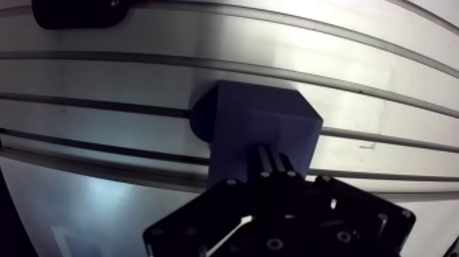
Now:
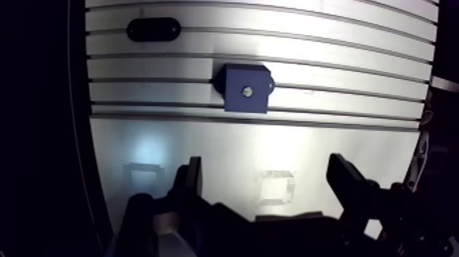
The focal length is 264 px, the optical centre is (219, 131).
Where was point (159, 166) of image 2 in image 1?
[102, 235]
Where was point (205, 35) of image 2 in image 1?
[181, 19]
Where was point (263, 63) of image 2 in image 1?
[295, 85]
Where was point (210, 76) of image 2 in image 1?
[186, 105]
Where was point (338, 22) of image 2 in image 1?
[431, 25]
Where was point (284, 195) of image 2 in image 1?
out of view
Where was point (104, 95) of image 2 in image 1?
[13, 120]
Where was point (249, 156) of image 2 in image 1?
hidden
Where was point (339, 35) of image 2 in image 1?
[429, 50]
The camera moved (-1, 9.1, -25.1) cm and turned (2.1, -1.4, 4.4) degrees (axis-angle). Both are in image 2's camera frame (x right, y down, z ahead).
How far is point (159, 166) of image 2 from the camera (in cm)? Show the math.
Same point in image 1: (102, 235)
Lens distortion: too large to triangulate
Depth ≈ 56.0 cm
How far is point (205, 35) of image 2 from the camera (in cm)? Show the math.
Same point in image 1: (181, 19)
Lens distortion: too large to triangulate
Depth ≈ 46.4 cm
